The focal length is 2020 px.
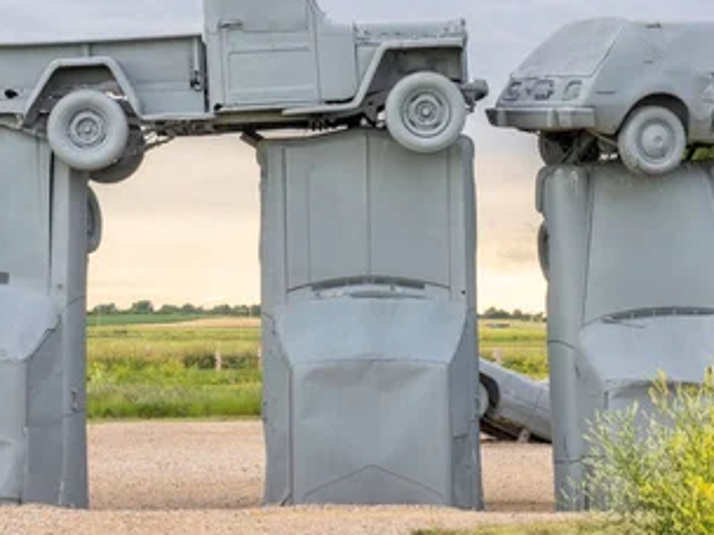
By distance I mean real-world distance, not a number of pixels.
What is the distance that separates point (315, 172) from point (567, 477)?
376 centimetres

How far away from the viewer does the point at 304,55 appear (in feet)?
61.8

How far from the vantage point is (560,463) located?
1938 centimetres

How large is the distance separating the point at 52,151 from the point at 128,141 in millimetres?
723

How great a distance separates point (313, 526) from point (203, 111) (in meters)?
4.64

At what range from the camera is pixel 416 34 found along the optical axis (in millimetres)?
18899

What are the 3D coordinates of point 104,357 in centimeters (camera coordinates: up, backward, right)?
(-241, -5378, -673)

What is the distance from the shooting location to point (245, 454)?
26.9m

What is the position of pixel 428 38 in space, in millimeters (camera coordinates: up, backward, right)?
(2143, -18840, 671)

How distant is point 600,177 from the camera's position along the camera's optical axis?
19.4 metres

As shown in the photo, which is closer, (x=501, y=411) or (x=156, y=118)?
(x=156, y=118)

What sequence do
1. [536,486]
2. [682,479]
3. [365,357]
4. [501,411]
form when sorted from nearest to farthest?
[682,479], [365,357], [536,486], [501,411]

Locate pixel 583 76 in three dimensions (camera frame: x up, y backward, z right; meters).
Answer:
(1.80, -18.92, 2.13)

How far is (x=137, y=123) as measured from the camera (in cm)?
1924

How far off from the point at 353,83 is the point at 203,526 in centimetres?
467

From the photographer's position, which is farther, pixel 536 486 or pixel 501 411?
pixel 501 411

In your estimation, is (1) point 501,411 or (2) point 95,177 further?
(1) point 501,411

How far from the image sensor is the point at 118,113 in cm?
1883

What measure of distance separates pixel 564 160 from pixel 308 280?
9.24ft

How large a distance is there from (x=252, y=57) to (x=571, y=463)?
4877 mm

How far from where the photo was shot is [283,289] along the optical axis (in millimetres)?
19182

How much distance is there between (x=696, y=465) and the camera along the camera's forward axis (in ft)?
39.6

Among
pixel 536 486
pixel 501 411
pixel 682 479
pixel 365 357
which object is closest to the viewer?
pixel 682 479
